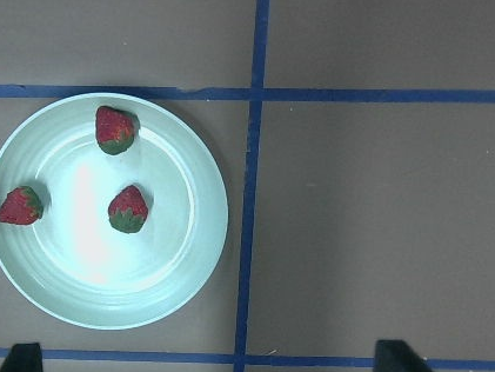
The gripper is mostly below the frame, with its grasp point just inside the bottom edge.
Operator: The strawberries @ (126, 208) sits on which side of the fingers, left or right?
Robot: left
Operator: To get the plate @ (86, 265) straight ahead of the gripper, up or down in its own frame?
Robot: down
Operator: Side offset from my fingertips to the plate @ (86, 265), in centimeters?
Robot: left: 8.8 centimeters
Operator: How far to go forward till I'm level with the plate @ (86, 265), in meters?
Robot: approximately 0.307 meters
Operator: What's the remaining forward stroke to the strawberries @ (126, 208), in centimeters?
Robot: approximately 27.5 centimeters
